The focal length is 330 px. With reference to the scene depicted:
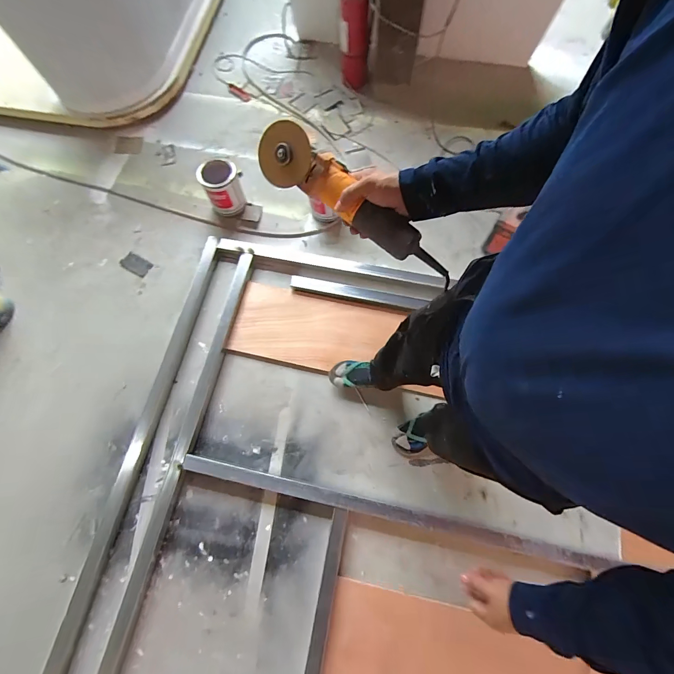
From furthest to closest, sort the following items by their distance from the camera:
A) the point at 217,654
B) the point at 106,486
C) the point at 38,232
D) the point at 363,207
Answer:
the point at 38,232 > the point at 106,486 > the point at 217,654 > the point at 363,207

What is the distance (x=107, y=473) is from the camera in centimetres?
117.2

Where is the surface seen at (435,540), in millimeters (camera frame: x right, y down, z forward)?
(329, 679, 1113)

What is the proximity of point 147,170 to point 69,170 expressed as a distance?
31.3 centimetres

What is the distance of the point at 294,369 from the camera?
1321 millimetres

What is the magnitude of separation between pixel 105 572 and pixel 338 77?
2337 millimetres

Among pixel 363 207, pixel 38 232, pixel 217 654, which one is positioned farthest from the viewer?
pixel 38 232

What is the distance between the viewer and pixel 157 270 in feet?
4.760

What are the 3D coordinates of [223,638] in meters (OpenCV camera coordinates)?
(-0.357, 0.948, 1.050)

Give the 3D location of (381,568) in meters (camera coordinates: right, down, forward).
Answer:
(0.149, 0.778, 1.123)

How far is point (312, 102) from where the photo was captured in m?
1.703

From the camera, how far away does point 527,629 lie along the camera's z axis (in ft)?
1.420

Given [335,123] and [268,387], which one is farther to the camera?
[335,123]

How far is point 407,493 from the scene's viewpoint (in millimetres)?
1155

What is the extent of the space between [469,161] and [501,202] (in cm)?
7.3

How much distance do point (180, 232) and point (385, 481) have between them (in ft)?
4.393

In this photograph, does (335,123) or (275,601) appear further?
(335,123)

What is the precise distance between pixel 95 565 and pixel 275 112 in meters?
2.053

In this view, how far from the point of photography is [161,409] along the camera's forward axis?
4.181ft

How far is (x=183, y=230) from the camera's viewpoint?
1.478 meters

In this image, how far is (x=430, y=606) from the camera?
42.47 inches

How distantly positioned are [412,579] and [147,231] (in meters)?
1.720

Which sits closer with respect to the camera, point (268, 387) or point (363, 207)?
point (363, 207)
